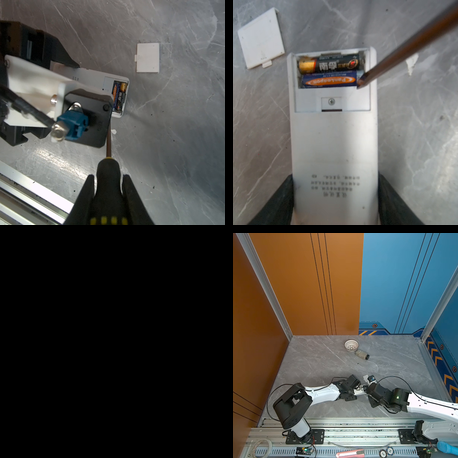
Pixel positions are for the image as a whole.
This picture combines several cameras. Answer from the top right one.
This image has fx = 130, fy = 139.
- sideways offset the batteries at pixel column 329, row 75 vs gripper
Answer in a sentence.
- To be in line with the batteries at pixel column 329, row 75, the fingertips should slide 0.4 cm left.
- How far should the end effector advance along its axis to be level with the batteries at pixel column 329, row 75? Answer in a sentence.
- In the gripper's forward direction, the gap from the tips to the batteries at pixel column 329, row 75 measures 2.5 cm.
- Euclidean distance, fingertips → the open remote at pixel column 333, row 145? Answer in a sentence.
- The gap from the gripper tips to the open remote at pixel column 333, row 145 is around 3.1 cm.
